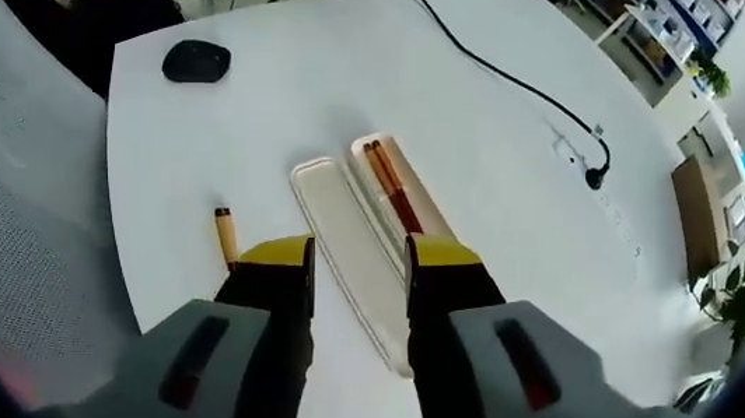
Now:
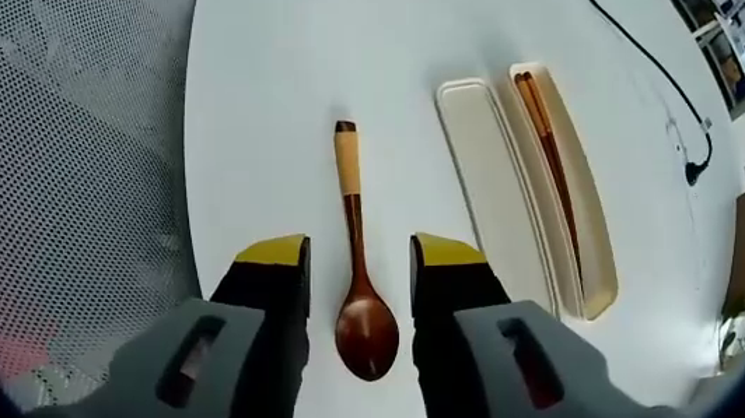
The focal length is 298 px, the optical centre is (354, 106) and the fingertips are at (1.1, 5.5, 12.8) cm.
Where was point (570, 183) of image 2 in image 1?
[428, 231]
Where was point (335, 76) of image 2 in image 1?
[211, 171]
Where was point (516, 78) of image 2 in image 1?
[364, 149]
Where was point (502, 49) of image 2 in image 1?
[352, 124]
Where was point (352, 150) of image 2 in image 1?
[229, 229]
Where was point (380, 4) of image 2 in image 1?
[246, 102]
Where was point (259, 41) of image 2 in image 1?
[155, 146]
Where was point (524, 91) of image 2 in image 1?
[372, 158]
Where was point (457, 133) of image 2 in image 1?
[311, 205]
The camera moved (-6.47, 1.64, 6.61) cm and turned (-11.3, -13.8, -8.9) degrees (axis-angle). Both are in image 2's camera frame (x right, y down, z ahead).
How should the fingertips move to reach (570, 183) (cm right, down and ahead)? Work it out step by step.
Same point in image 1: (428, 231)
Lens distortion: too large to triangulate
Depth by eye ≈ 19.8 cm
Right of the camera ≈ 18.3 cm
Down from the camera ≈ 6.6 cm
From the fingertips = (right, down, depth) - fingertips = (18.3, 6.6, 19.8) - (1.1, 5.5, 12.8) = (17.2, 1.1, 7.0) cm
If I closed now, would that point be between the fingertips? no
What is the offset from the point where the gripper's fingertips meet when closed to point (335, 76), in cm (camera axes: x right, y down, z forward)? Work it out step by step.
Same point in image 1: (211, 171)
Lens distortion: too large to triangulate
Depth by eye ≈ 24.5 cm
Right of the camera = (x - centre x) × depth / focal length = (335 - 354) × 24.5 / 298 = -1.6 cm
Down from the camera = (y - centre y) × depth / focal length = (76 - 106) × 24.5 / 298 = -2.5 cm
From the fingertips = (right, down, depth) - fingertips = (-1.6, -2.5, 24.5) - (1.1, 5.5, 12.8) = (-2.7, -8.0, 11.7) cm
If I closed now, would that point be between the fingertips? no
